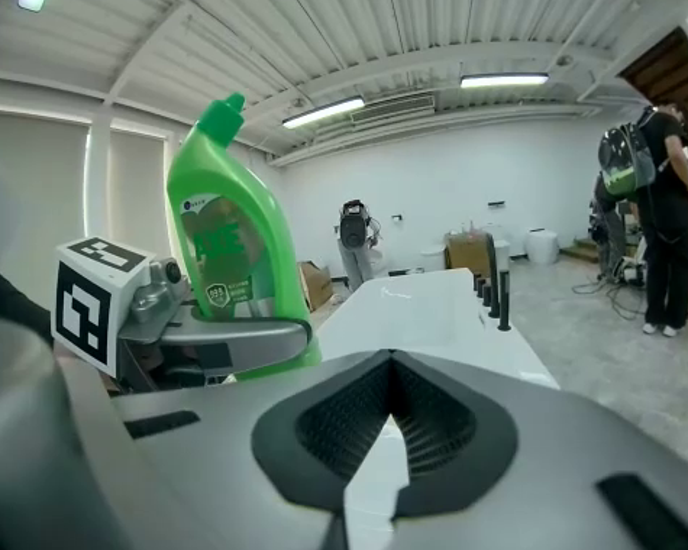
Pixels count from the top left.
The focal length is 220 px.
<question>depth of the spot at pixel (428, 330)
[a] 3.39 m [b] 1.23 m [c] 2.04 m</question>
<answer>b</answer>
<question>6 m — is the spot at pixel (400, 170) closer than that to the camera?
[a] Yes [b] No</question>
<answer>a</answer>
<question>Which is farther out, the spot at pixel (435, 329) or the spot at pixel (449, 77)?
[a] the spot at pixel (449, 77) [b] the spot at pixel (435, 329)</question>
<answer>a</answer>
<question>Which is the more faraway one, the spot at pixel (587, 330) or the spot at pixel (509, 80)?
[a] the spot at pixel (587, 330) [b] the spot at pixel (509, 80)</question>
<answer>b</answer>
